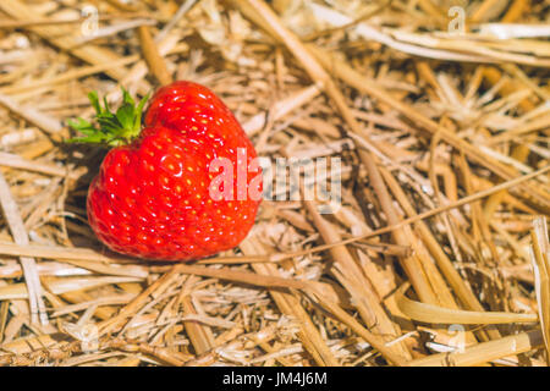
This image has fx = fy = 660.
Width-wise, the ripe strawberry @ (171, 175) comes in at 4 centimeters.
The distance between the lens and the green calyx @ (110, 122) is 13 centimeters.
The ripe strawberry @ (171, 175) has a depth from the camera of 13 centimeters.
